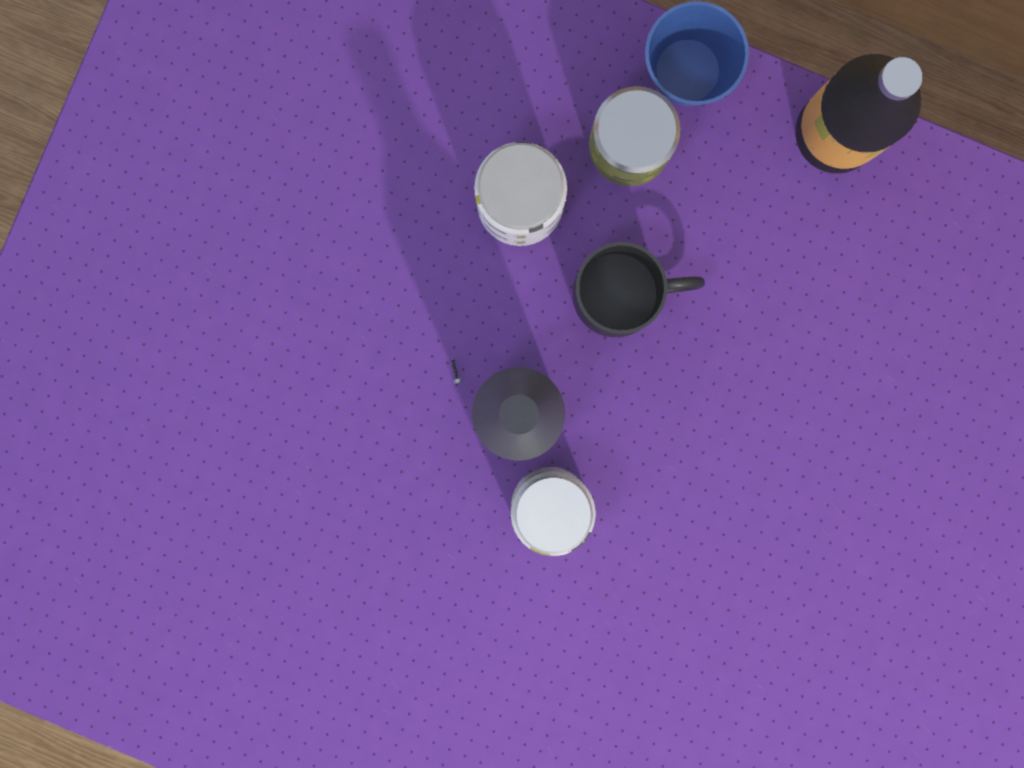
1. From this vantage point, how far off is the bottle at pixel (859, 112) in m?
1.57
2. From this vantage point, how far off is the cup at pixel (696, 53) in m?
1.79
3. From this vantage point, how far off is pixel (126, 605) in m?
1.79
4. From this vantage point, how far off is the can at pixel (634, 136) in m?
1.68
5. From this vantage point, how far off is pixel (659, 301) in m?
1.73
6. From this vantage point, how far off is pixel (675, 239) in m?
1.79
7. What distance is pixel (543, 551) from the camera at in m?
1.64
